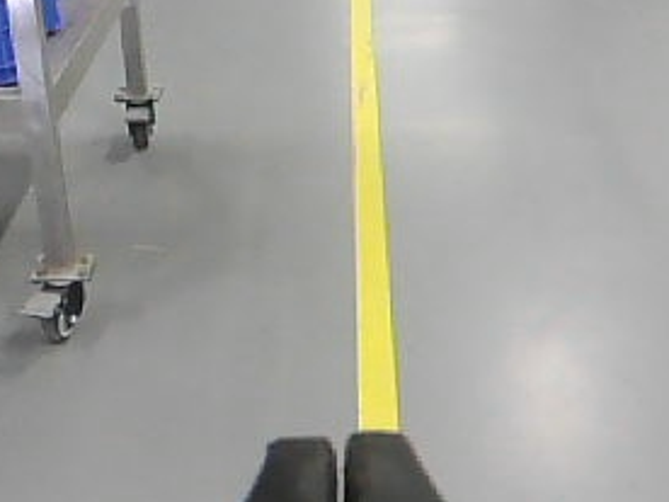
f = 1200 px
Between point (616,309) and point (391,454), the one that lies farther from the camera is point (616,309).
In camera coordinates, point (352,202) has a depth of 2.27 meters.
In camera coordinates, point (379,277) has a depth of 2.02 meters.
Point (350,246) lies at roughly 2.12 meters from the camera.
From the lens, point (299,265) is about 2.06 meters away.
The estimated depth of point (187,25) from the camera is 3.23 meters.
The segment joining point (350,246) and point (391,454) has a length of 2.00 meters.
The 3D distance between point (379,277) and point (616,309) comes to 0.39 meters.
